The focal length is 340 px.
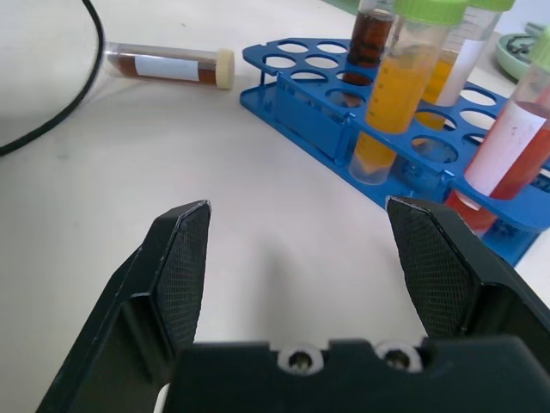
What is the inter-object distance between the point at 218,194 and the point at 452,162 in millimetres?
137

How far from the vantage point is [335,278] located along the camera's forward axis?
175 millimetres

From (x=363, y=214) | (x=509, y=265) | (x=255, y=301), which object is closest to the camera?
(x=509, y=265)

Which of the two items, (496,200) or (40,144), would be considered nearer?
(496,200)

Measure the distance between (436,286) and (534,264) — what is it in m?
0.168

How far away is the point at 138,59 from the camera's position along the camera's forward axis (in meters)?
0.288

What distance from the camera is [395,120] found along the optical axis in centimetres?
20.1

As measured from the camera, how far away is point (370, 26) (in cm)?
25.2

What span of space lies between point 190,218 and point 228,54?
9.92 inches

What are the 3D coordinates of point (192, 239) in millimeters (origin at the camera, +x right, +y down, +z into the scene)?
(-20, 8, 85)

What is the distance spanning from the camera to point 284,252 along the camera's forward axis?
0.603 feet

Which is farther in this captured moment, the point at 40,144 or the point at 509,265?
the point at 40,144

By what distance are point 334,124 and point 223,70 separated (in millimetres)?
127

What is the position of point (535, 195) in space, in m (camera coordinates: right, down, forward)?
(0.137, -0.006, 0.175)

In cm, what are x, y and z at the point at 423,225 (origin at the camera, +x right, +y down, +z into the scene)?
(3.6, 0.4, 8.0)

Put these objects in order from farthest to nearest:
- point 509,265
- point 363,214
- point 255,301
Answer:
point 363,214
point 255,301
point 509,265

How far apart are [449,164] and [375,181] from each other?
0.051 m

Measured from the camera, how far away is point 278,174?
0.234 meters

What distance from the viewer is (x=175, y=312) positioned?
0.070 metres

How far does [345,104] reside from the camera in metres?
0.231

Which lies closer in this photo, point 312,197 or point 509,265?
point 509,265

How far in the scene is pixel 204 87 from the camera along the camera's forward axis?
0.310 m

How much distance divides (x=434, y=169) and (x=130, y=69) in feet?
0.853
